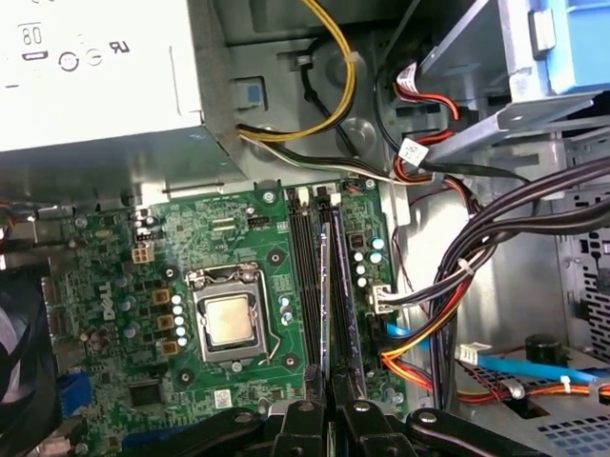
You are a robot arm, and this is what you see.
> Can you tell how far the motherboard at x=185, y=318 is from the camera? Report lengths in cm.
26.6
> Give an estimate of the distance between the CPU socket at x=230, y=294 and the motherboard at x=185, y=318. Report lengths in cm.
3.7
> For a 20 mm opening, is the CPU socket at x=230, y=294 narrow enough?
Nope.
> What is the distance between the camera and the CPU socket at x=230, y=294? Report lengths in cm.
26.4
